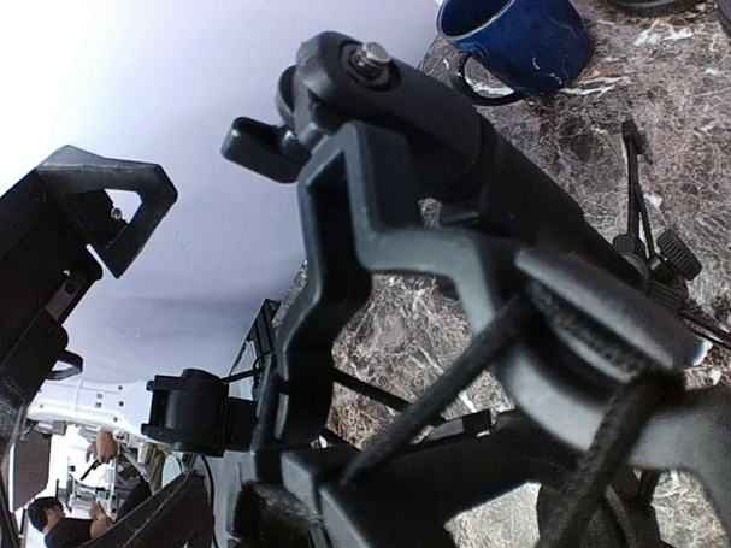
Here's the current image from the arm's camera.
Q1. Estimate the sideways and vertical offset of the dark blue mug from the gripper's line of sight.
(A) right 10.1 cm, then down 13.7 cm
(B) left 10.1 cm, then down 13.7 cm
(C) right 10.1 cm, then up 13.7 cm
(D) left 10.1 cm, then up 13.7 cm
A1. C

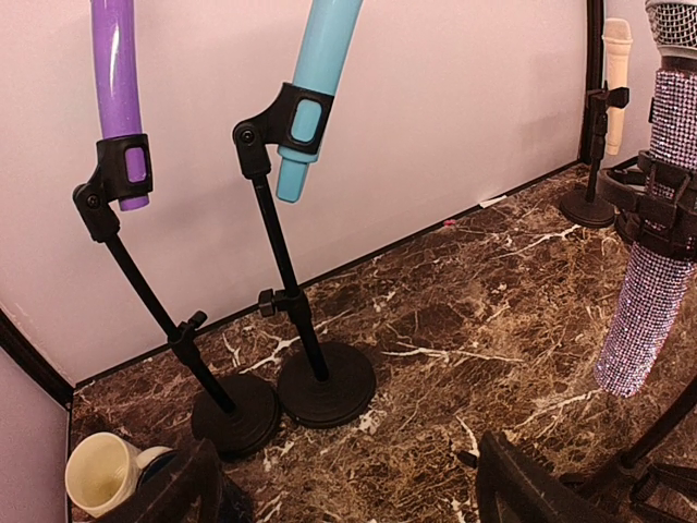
Q2. Estimate the sideways and vertical offset of the cream mug from the gripper's line of sight.
(A) right 25.8 cm, then up 24.1 cm
(B) left 25.8 cm, then down 24.1 cm
(C) left 25.8 cm, then up 24.1 cm
(D) right 25.8 cm, then down 24.1 cm
A2. B

